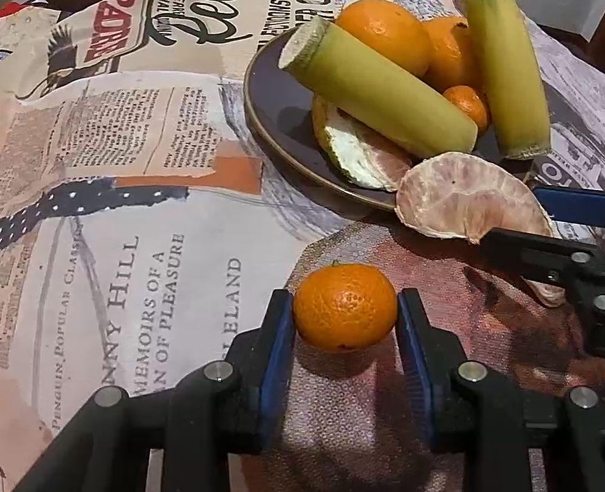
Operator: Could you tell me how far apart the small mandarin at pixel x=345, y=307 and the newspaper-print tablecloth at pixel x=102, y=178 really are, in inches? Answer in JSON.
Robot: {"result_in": 5.6}
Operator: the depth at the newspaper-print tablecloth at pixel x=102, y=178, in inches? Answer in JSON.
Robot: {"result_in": 6.8}
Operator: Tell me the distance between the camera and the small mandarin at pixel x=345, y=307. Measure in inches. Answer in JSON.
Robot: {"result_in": 4.2}
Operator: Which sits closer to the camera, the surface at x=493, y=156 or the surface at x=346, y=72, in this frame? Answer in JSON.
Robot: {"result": "surface at x=346, y=72"}
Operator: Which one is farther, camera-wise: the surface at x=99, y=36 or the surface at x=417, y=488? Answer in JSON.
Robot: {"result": "surface at x=99, y=36"}
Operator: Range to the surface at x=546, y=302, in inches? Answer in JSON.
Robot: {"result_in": 6.1}
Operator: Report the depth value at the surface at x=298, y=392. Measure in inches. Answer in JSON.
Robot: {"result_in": 5.3}
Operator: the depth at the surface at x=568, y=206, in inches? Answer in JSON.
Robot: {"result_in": 6.1}
